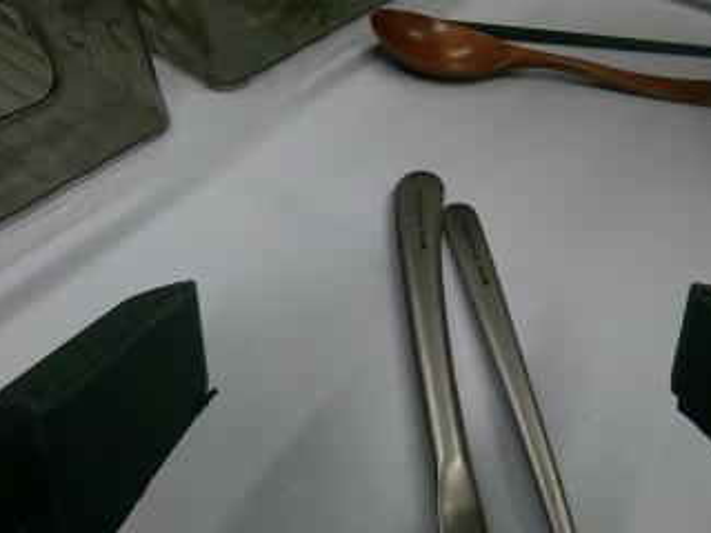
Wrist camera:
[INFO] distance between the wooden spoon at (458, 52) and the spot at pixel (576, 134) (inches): 2.6
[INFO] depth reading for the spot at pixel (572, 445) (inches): 4.9
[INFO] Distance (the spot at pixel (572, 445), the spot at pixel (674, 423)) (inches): 1.3
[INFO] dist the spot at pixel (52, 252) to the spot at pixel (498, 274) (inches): 5.6
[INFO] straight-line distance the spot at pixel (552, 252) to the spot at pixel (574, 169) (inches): 1.9
